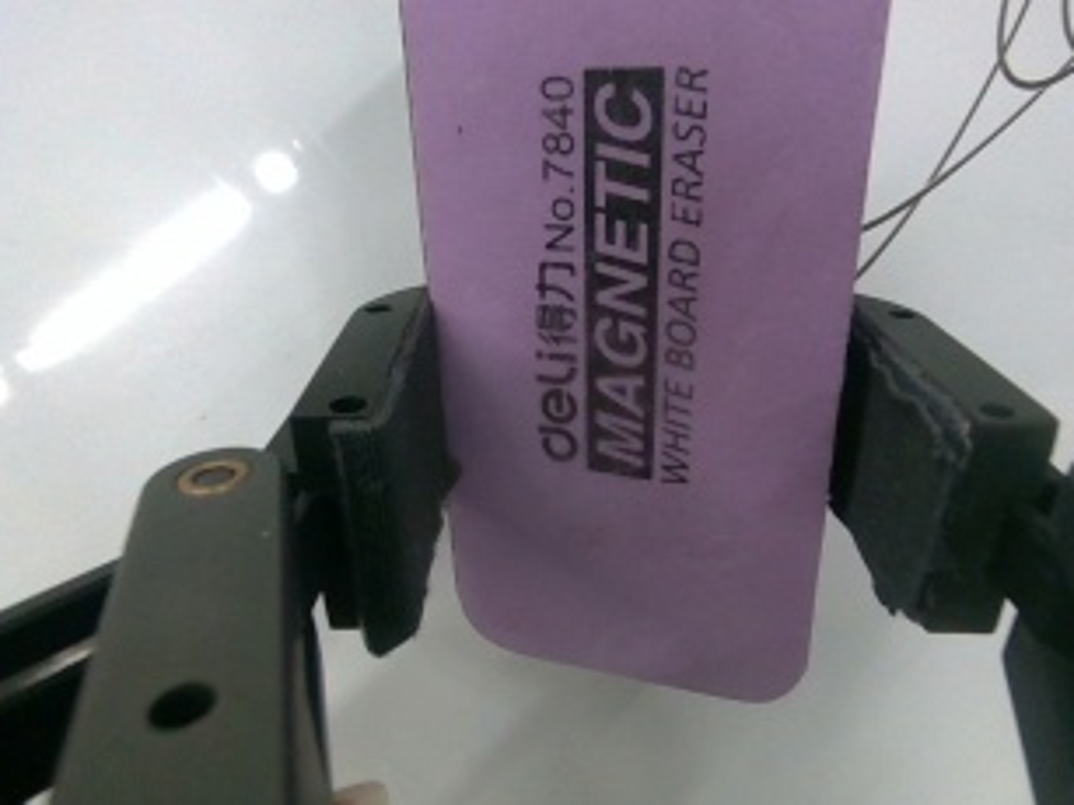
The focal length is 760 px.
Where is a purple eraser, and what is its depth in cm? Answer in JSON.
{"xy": [641, 131], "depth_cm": 8.6}
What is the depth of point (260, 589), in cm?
6.1
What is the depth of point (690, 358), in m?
0.096
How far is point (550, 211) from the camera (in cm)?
9.2
